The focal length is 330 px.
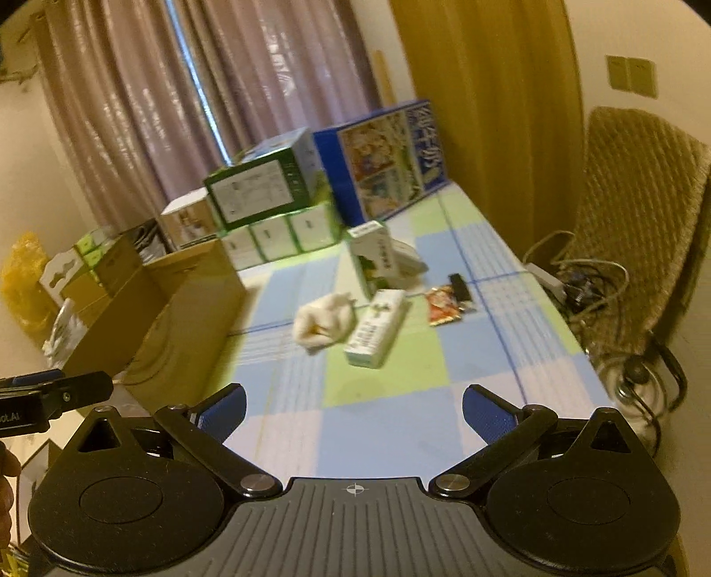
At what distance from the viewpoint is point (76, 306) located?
108.1cm

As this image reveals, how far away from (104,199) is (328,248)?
186.5cm

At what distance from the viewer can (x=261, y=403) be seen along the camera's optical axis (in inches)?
16.09

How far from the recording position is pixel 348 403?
1.231 feet

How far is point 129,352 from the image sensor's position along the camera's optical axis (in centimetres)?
53.2

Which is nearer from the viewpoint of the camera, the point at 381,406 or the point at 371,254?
the point at 381,406

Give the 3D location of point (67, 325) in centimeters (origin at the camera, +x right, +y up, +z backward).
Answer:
(-114.6, -7.1, -96.6)

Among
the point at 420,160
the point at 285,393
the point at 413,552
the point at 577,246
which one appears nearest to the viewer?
the point at 413,552

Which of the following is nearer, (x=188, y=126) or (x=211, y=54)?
(x=211, y=54)

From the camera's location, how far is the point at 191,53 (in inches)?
44.10

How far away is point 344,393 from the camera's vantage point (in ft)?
1.278

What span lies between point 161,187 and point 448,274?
1.711 meters

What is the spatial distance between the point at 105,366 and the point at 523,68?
115.9 centimetres

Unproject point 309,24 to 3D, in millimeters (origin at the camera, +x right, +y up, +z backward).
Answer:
(-213, 1343, -1141)

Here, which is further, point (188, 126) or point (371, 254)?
point (188, 126)

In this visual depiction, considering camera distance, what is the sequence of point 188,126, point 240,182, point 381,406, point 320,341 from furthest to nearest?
1. point 188,126
2. point 240,182
3. point 320,341
4. point 381,406

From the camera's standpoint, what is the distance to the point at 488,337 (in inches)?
15.37

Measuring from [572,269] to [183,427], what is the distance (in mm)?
1066

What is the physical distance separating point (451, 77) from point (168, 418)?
882 millimetres

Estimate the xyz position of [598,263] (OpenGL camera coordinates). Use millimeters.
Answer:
(680, 123, -741)

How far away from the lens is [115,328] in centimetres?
50.7

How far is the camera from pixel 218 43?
113.0cm

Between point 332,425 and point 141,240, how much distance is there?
161.3cm
